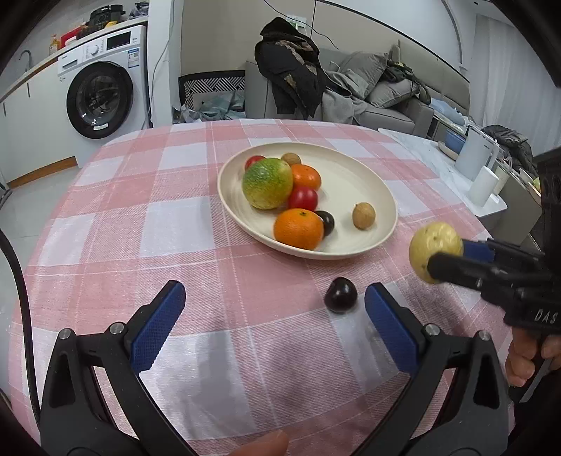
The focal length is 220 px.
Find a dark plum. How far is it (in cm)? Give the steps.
Pixel: (326, 222)
Edges: (322, 210), (331, 233)
Apparent size = √((331 - 322)² + (233 - 210)²) = 25 px
Actual size ≈ 2.2 cm
Distance = focal length × actual size / apparent size = 220 × 2.2 / 25 = 19.4 cm
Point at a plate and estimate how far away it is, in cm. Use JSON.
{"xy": [351, 182], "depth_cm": 27.3}
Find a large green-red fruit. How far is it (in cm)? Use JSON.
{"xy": [267, 183], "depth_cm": 18.7}
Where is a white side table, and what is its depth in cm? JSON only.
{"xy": [456, 168], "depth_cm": 69.2}
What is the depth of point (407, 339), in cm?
6.3
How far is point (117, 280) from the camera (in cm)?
14.3
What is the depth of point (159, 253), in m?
0.171
